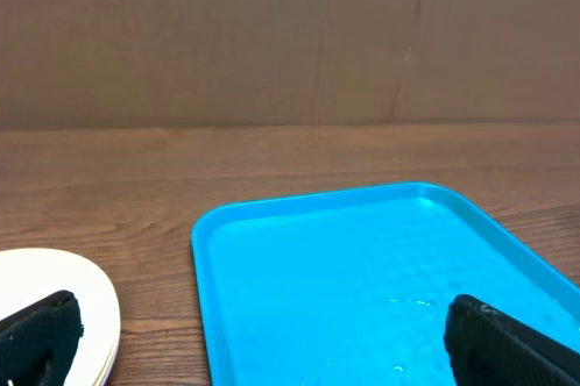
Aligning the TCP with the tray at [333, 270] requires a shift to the right.
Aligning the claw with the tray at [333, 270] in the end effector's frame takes 2 in right and 6 in down.
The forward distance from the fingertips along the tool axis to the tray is 8 in.
